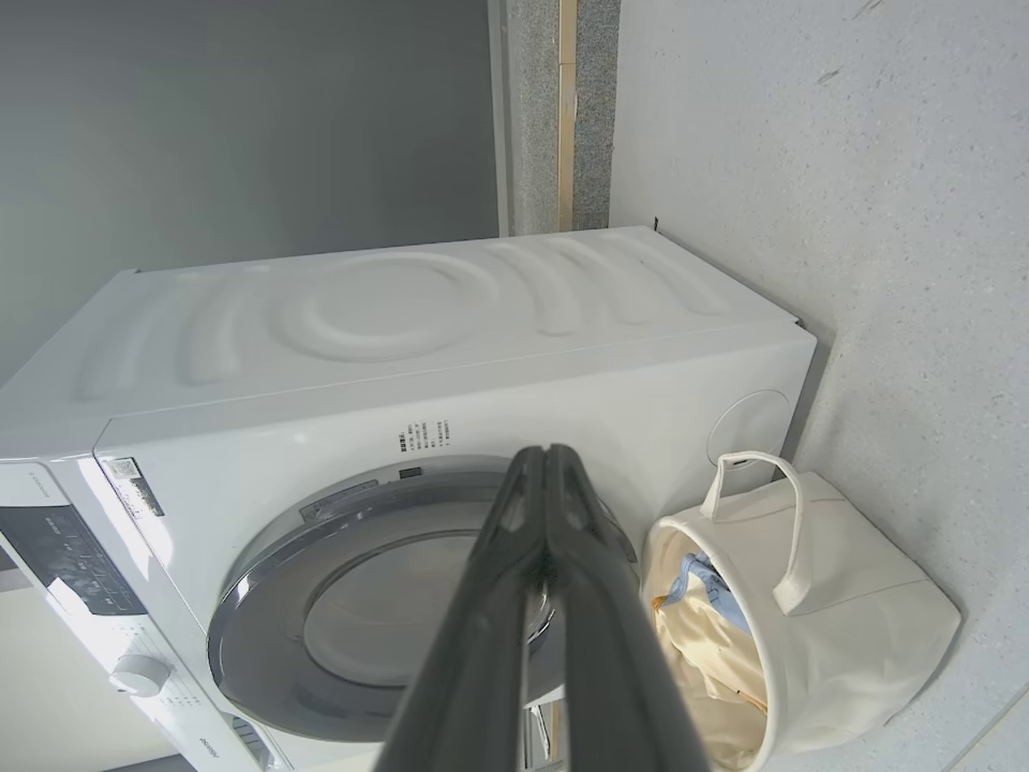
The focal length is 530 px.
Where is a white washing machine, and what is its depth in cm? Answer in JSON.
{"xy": [228, 468], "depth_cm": 46.1}
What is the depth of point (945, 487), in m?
0.458
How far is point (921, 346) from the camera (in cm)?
46.5
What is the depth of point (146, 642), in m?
0.542
